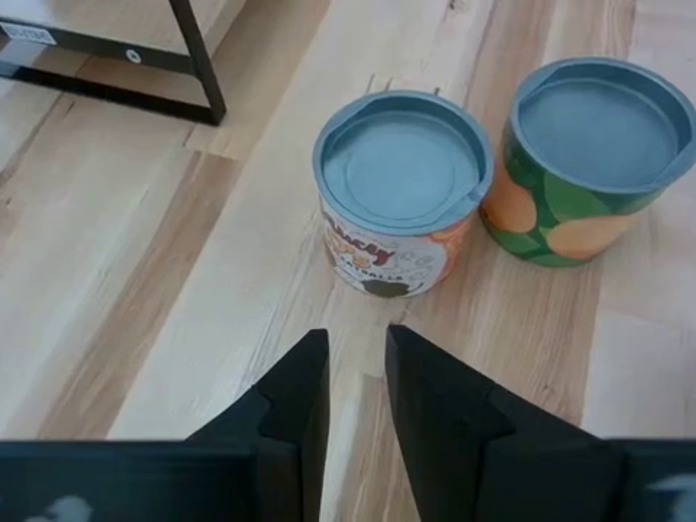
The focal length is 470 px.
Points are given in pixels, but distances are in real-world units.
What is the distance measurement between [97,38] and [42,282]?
0.407 ft

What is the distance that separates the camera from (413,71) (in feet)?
0.884

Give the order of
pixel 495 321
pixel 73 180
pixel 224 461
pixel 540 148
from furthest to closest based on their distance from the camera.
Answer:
pixel 73 180 → pixel 495 321 → pixel 540 148 → pixel 224 461

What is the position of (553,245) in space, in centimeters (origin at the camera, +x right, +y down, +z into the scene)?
(8.3, -0.6, 19.9)

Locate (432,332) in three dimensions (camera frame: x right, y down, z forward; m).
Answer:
(0.035, 0.030, 0.202)

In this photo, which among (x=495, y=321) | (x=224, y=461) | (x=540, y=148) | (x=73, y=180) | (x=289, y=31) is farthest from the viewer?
(x=289, y=31)

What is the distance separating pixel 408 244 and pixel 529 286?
0.253ft

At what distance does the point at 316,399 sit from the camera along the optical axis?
0.238 feet

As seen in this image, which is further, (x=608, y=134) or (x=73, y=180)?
(x=73, y=180)

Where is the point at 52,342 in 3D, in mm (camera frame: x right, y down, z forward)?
(-134, 37, 202)

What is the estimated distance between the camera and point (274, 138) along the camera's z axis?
9.86 inches

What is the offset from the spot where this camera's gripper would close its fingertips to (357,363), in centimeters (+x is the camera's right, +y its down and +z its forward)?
(0.2, 2.2, 8.7)

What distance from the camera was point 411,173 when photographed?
0.586 feet

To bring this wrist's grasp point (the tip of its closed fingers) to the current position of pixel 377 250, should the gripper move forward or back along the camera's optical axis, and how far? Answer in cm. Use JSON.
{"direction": "forward", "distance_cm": 6.1}

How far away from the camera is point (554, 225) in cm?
18.8

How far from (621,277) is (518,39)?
15.2 centimetres

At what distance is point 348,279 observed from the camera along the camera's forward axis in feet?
0.679

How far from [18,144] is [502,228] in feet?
0.870

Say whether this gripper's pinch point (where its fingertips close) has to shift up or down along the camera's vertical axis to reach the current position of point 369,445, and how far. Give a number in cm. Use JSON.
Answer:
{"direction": "down", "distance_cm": 5.2}

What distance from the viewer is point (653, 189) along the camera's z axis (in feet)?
0.539

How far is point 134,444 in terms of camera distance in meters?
0.034

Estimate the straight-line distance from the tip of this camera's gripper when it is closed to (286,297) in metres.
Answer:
0.105

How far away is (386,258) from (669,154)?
0.355ft

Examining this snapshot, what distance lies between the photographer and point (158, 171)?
0.243m

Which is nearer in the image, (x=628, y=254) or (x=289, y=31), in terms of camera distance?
(x=628, y=254)

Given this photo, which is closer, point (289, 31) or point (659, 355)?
point (659, 355)

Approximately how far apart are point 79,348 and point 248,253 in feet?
0.287
